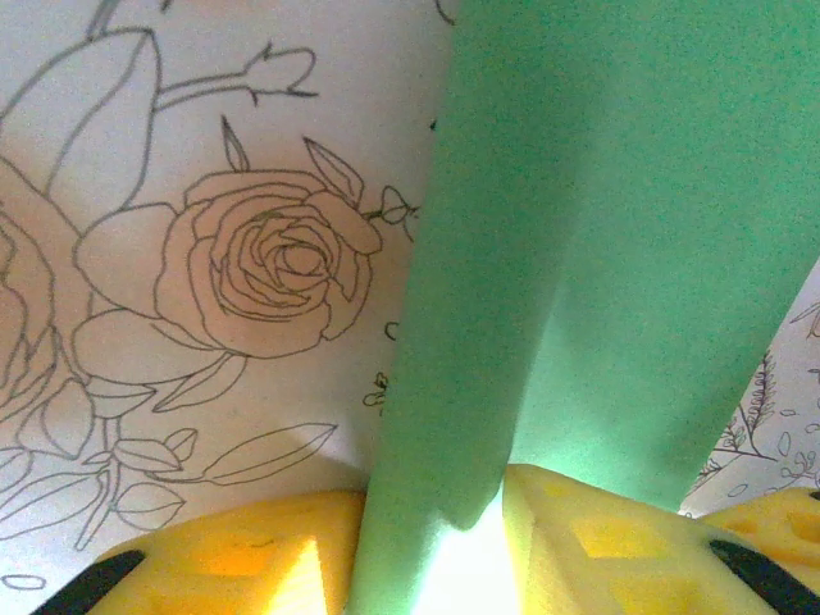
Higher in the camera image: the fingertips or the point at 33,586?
the fingertips

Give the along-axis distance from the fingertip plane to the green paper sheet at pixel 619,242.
~0.7 centimeters

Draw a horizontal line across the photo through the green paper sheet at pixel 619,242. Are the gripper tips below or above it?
below

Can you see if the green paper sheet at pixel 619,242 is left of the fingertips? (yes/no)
no

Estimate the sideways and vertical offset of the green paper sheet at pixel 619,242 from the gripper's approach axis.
right by 3.1 centimeters, then up by 4.7 centimeters

